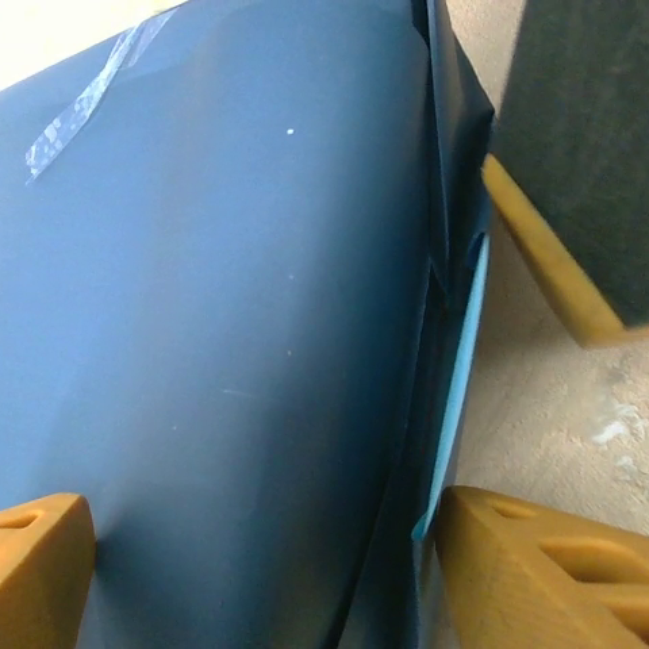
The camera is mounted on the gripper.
Looking through the wrist camera, the vertical separation between the gripper's forward line and the paper at pixel (181, 311) is 31 millimeters up.
Compared with the fingertips, the paper at pixel (181, 311) sits off to the side by 15 millimeters left.
The paper at pixel (181, 311) appears at a camera distance of 97 millimeters.
